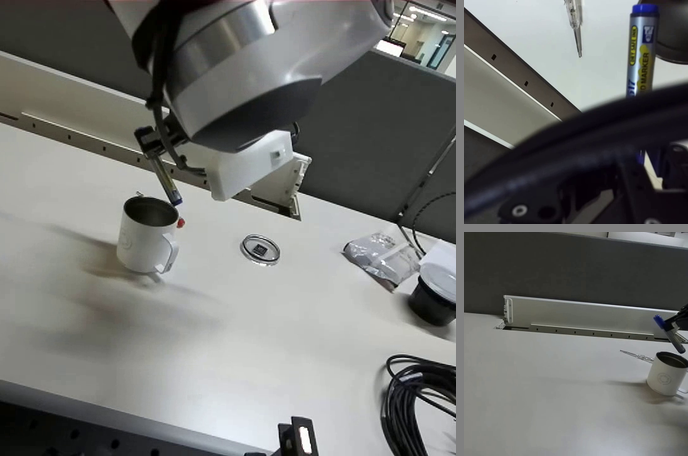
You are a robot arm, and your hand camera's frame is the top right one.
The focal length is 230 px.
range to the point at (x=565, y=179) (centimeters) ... 9.9
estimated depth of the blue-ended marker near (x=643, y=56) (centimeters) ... 13.8
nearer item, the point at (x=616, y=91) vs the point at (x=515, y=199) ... point at (x=515, y=199)
